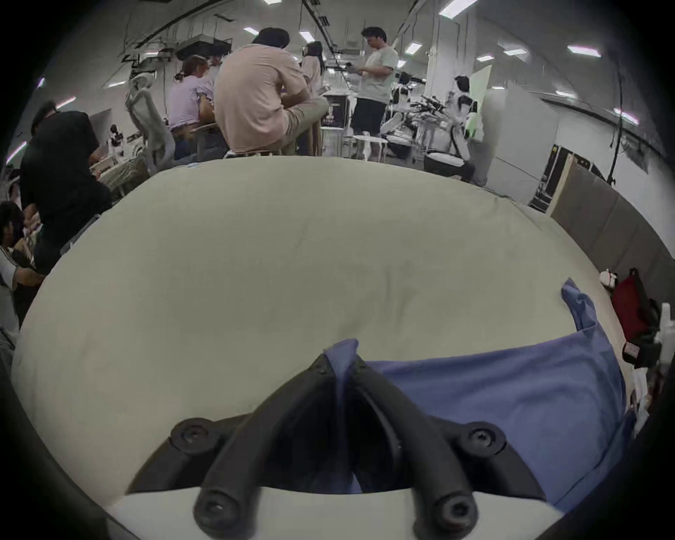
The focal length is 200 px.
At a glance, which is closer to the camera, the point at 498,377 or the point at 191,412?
the point at 191,412

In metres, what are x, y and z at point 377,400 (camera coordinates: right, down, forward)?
(0.015, 0.051, 0.068)

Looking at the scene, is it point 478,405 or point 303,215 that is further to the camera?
point 303,215

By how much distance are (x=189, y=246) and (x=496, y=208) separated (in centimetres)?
76.7

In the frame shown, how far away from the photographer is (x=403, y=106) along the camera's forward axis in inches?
91.73

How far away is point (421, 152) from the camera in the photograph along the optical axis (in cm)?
290.9

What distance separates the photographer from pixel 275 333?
164mm

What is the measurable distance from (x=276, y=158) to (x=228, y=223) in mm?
436

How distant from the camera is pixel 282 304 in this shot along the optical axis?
18.7cm

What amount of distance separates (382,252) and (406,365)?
0.493 feet

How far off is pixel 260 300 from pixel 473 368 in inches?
8.35

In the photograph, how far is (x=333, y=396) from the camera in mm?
84

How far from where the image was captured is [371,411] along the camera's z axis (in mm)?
66

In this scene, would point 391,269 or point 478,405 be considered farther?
point 391,269

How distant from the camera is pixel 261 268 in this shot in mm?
220

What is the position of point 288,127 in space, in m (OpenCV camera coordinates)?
(-0.262, -0.761, 0.865)

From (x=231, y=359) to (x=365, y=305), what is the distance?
13.4 cm

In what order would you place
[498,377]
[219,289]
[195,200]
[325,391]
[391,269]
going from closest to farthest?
[325,391] < [498,377] < [219,289] < [391,269] < [195,200]

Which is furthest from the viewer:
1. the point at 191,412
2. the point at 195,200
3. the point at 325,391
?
the point at 195,200

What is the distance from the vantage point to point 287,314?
180 mm

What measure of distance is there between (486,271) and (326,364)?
28.2cm

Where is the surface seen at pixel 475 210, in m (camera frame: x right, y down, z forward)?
(0.355, -0.154, 0.423)

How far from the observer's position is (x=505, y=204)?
0.54m
